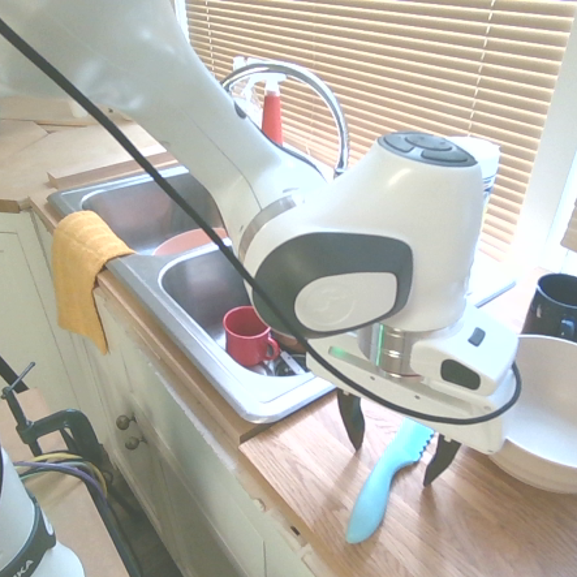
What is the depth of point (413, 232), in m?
0.34
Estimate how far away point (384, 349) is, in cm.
41.2
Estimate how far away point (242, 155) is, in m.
0.40
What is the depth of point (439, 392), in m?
0.44
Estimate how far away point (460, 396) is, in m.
0.43
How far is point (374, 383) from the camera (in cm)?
47.9
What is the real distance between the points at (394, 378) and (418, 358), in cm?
6.8
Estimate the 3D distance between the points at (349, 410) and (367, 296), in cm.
22.8
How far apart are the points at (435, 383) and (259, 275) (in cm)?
18.1
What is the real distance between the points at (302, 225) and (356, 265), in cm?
4.2
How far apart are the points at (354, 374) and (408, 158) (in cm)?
22.8
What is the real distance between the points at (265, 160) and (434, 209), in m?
0.14
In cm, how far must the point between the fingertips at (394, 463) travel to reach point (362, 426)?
5.2
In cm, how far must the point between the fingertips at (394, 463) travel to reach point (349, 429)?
6.1
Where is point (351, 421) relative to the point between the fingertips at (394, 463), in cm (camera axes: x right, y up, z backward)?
-4.8, 4.7, 1.1
